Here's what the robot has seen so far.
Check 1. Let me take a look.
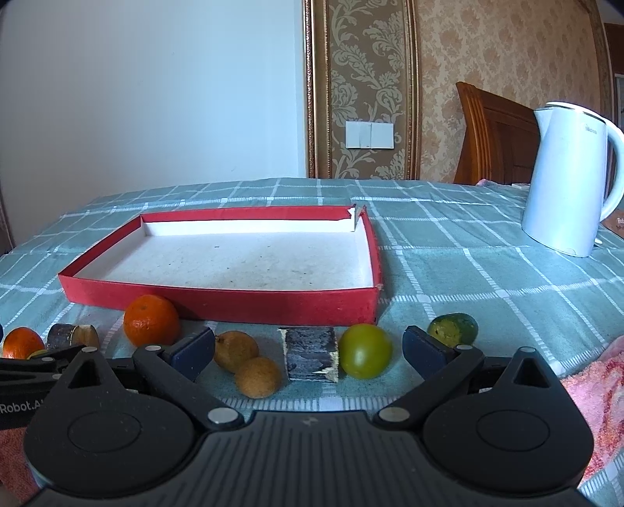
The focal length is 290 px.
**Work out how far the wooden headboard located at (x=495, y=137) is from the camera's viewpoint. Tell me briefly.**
About 93.0 centimetres from the camera.

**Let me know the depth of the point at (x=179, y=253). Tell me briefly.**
32.9 centimetres, roughly.

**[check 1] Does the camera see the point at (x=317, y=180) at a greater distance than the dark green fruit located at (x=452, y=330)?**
Yes.

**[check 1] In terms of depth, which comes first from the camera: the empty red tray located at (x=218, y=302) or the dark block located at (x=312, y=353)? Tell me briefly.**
Closer: the dark block

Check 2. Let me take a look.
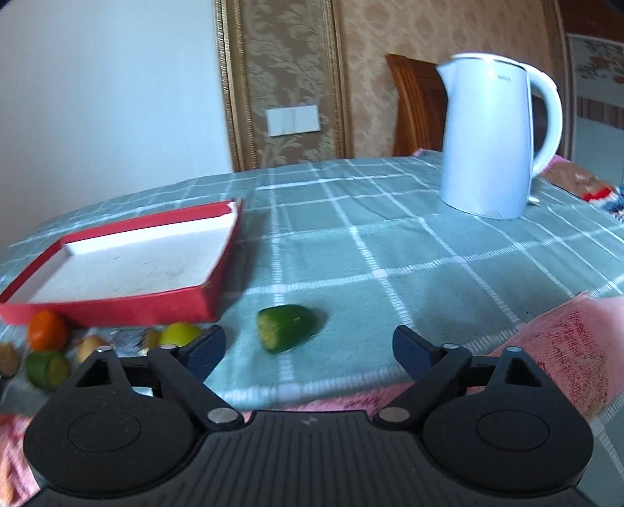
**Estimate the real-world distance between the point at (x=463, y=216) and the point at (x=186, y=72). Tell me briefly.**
It's about 89.3 centimetres.

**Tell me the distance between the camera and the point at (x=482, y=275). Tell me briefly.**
Close to 24.0 centimetres.

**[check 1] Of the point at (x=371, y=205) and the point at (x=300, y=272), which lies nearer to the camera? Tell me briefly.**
The point at (x=300, y=272) is closer.

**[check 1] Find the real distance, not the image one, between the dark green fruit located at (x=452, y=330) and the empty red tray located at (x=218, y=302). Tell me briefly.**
approx 16.7 centimetres

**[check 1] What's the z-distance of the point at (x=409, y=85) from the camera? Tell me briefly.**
Estimated at 83.0 centimetres.

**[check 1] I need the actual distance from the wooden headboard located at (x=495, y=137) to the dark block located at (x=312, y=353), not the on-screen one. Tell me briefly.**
Roughly 121.4 centimetres in a straight line.

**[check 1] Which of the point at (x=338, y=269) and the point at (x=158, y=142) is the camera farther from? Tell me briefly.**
the point at (x=158, y=142)

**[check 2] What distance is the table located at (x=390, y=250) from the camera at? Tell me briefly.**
That's 29.3 centimetres.

